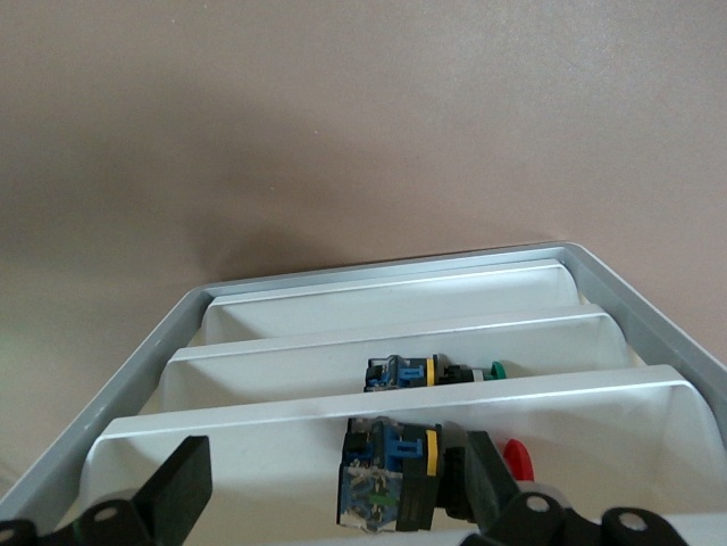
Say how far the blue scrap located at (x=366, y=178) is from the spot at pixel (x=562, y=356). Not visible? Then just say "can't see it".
can't see it
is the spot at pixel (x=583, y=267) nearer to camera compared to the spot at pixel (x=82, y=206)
yep
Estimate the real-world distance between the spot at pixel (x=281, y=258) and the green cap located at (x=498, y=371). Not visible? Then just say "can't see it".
~17.3 cm
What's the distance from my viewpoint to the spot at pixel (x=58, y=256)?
It's about 33.6 cm away.
